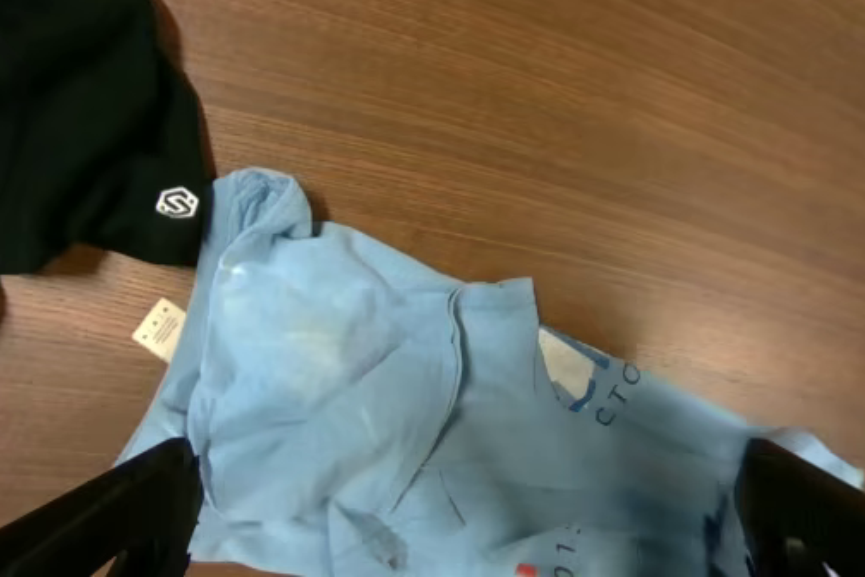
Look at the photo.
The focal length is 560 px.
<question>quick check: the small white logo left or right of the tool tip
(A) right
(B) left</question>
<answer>B</answer>
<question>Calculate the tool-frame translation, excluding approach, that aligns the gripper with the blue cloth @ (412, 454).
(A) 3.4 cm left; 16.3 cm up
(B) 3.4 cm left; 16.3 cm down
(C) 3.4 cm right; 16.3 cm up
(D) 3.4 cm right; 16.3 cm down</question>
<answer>B</answer>
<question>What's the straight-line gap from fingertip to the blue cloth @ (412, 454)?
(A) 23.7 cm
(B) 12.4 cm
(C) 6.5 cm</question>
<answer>A</answer>
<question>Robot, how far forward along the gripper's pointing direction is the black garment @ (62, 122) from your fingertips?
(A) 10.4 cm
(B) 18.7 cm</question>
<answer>B</answer>
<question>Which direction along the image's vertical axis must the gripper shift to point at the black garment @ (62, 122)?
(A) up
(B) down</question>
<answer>A</answer>
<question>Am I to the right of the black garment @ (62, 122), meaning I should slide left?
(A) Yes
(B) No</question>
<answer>A</answer>
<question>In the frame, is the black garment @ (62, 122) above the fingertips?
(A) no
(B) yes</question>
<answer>B</answer>
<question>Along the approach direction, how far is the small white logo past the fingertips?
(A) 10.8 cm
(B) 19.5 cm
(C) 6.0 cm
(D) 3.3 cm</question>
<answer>B</answer>
